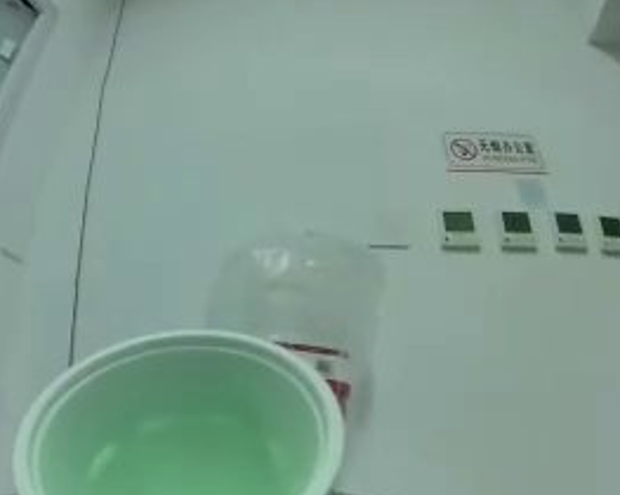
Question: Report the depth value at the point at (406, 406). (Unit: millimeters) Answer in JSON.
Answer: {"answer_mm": 692}

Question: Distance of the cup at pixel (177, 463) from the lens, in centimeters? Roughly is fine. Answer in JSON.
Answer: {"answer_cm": 9}

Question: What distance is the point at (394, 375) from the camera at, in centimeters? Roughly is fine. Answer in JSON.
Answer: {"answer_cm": 72}

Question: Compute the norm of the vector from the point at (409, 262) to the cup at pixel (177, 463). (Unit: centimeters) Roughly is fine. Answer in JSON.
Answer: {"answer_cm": 78}

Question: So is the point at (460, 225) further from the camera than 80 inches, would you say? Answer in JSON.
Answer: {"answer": false}

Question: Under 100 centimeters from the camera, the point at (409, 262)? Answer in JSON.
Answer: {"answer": true}

